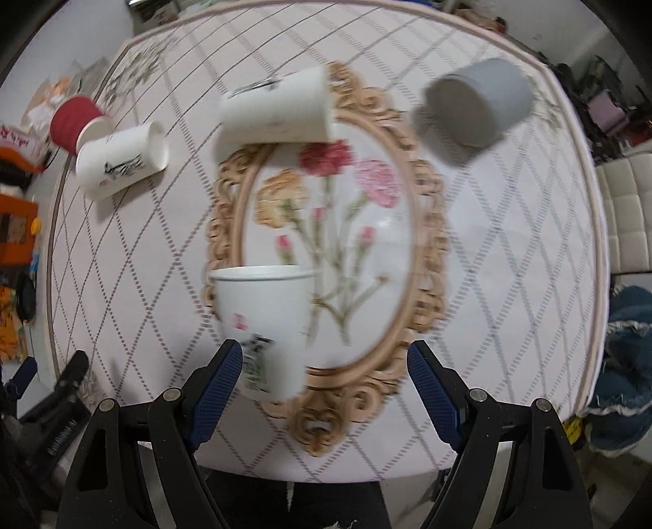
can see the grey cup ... True.
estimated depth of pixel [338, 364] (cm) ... 20.3
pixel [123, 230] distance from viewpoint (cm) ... 20.6
